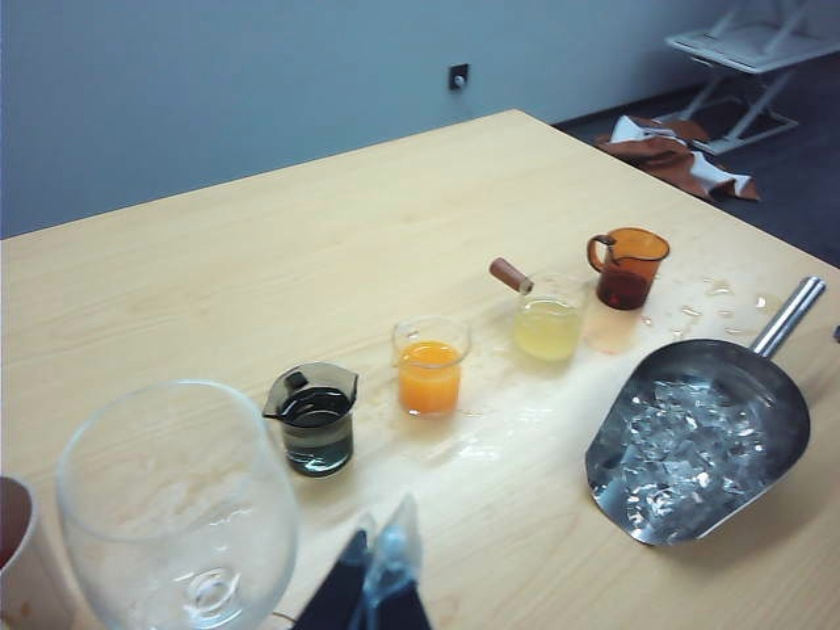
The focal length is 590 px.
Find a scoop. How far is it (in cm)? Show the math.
Position in the image: (704, 440)
Edge pixels: (674, 343), (775, 483)
Apparent size = sqrt((775 - 674)**2 + (483 - 343)**2) = 173 px
True size ~ 12.2 cm
Distance from the camera = focal length * true size / apparent size = 590 * 12.2 / 173 = 41.6 cm
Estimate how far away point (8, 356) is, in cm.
50.5
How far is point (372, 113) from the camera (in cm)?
213.4
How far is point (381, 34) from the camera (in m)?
1.988
